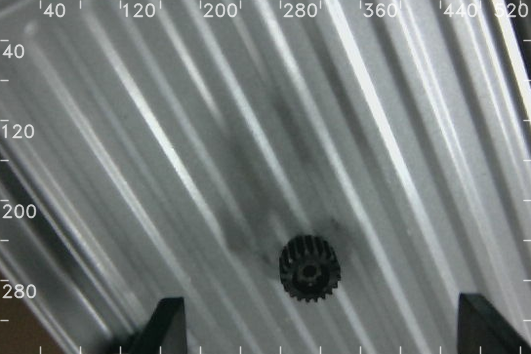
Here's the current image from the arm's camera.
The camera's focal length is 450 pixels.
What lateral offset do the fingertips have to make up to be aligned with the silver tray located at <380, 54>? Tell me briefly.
It's 20 mm right.
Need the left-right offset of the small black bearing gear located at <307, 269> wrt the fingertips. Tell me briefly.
3 mm left or so.
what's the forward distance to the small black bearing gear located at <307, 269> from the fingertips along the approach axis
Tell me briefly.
Estimated 7 mm.
